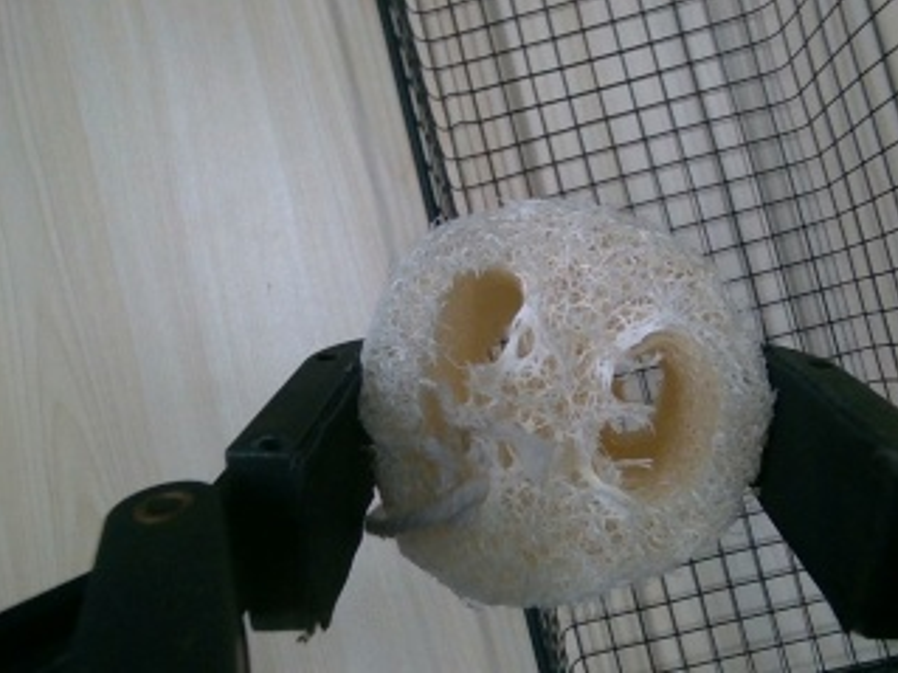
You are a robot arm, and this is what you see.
Query: Hey, quick question: would the loofah sponge be narrow enough for the gripper if the fingers open to 4 cm?
Result: no
Query: Horizontally in the photo, is the path from the basket seen at 738,116 to the loofah sponge to the right or to the left?
Result: left
Query: is the basket seen at 738,116 down or up from the loofah sponge in the photo? one word answer
Result: up
